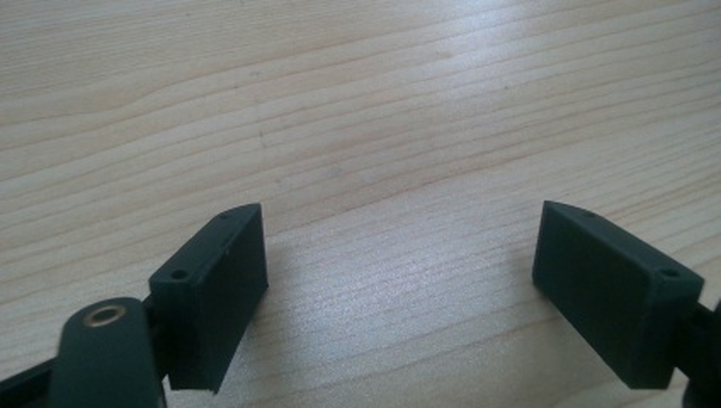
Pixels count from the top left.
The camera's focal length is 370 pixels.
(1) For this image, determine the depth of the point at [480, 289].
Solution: 108mm.
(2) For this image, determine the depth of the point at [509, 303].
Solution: 106mm.
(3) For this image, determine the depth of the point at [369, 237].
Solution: 116mm.
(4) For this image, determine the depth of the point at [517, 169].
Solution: 127mm.
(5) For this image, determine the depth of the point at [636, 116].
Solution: 137mm.
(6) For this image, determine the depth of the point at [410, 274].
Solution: 110mm.
